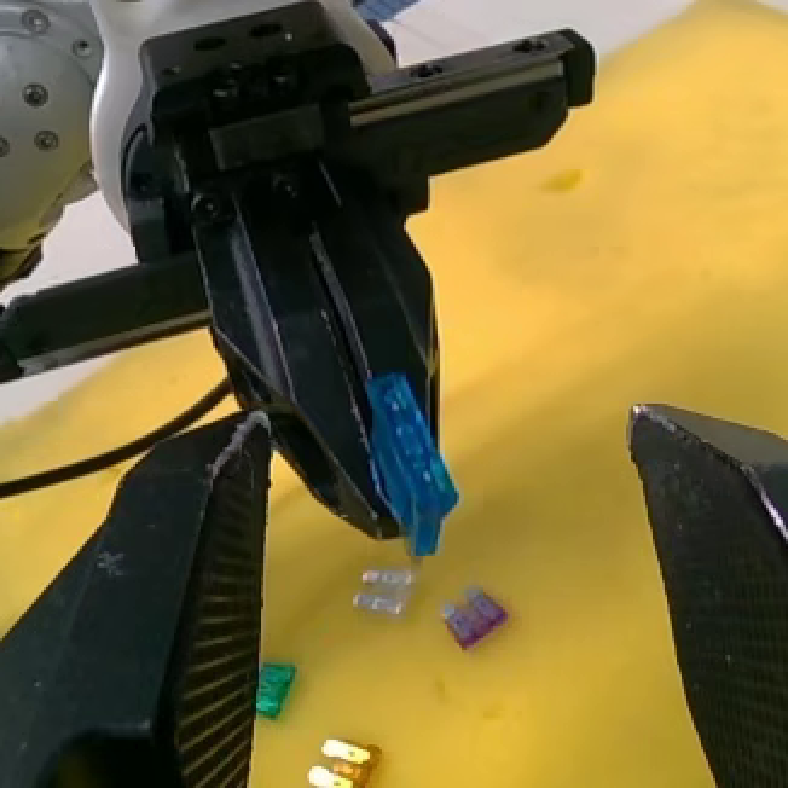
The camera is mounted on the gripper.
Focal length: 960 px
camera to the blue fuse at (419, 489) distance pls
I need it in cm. Around 10.3 cm.
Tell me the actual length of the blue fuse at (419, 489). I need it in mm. 20 mm or so.
